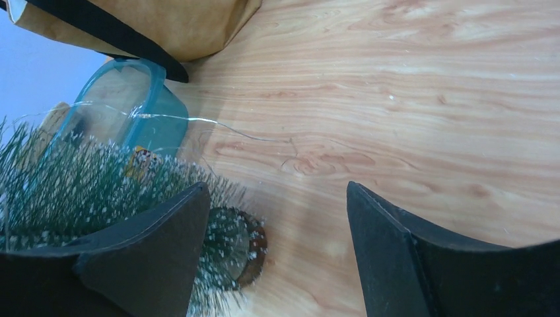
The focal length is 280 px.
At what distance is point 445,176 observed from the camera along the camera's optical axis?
0.219 meters

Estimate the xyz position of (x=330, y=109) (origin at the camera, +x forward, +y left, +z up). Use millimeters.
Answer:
(300, -56, 50)

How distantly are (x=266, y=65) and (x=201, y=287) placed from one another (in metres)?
0.282

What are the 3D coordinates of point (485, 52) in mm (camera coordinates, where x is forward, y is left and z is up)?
(237, -176, 88)

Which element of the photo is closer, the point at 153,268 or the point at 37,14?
the point at 153,268

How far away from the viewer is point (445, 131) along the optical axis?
230 millimetres

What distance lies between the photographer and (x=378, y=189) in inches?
9.55

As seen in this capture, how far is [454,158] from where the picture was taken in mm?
220

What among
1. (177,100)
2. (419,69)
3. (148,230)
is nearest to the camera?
(148,230)

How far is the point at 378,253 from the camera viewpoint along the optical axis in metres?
0.099

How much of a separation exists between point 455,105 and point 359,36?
13.6cm

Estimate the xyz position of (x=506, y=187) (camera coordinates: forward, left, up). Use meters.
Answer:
(0.196, -0.160, -0.022)

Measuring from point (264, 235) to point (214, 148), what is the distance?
0.146m

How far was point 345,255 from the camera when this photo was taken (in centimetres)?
23.6

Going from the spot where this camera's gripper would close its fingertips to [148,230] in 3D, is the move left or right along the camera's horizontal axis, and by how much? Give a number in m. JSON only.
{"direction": "left", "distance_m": 0.034}

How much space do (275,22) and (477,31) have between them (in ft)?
0.839

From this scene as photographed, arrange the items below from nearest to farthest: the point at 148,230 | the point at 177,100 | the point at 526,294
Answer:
the point at 526,294 < the point at 148,230 < the point at 177,100

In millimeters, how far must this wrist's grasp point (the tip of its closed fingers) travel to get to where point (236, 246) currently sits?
114

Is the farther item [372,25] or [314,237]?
[372,25]

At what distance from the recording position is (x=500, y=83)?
0.728 feet

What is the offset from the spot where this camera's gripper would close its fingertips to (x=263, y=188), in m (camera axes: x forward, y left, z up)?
(0.159, 0.009, -0.016)

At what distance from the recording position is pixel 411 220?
3.64 inches

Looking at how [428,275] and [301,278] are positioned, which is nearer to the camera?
[428,275]

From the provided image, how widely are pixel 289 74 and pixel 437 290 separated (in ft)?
1.044

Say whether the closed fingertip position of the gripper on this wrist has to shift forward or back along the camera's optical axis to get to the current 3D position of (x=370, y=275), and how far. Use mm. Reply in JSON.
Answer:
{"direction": "back", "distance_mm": 39}

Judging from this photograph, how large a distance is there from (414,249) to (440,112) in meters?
0.203

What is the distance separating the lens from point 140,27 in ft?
1.217
